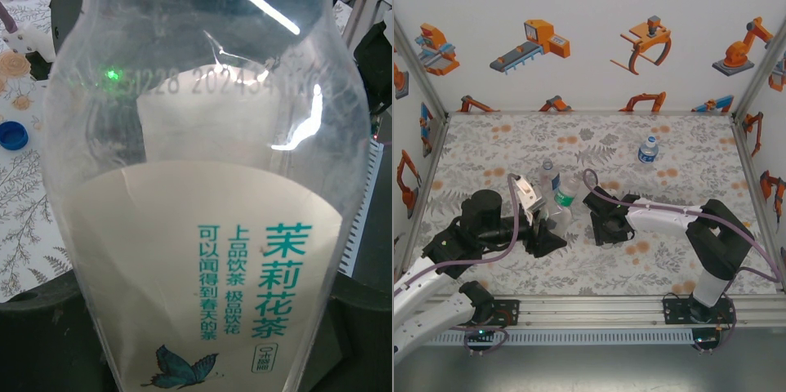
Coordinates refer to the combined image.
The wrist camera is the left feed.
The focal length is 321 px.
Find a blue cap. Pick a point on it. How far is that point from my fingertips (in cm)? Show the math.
Where the fingertips would meet: at (206, 237), depth ≈ 14.9 cm
Blue cap: at (12, 135), depth ≈ 35.6 cm
Forward = object depth - fingertip depth = 35.6 - 14.9 = 20.7 cm
Right of the fingertips ≈ -21.6 cm
Down from the fingertips ≈ -8.8 cm
Distance = √(forward² + right² + down²) = √(20.7² + (-21.6)² + (-8.8)²) = 31.2 cm
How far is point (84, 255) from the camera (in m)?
0.063
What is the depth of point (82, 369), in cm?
7.5
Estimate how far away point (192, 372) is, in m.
0.072
